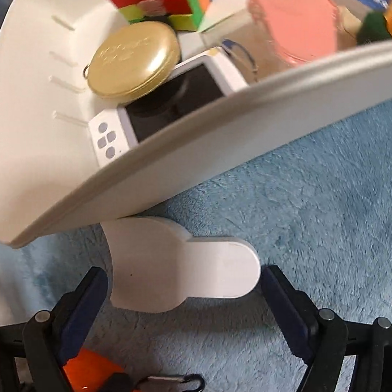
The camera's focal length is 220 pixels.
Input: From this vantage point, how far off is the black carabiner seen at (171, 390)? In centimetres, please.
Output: 11.0 centimetres
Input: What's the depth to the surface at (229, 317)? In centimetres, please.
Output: 10.4 centimetres
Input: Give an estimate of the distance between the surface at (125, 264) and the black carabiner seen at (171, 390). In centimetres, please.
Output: 10.1 centimetres
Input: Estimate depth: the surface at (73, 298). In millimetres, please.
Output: 73 millimetres
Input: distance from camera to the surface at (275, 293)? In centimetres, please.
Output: 8.7 centimetres
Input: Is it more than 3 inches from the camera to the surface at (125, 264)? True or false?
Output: true
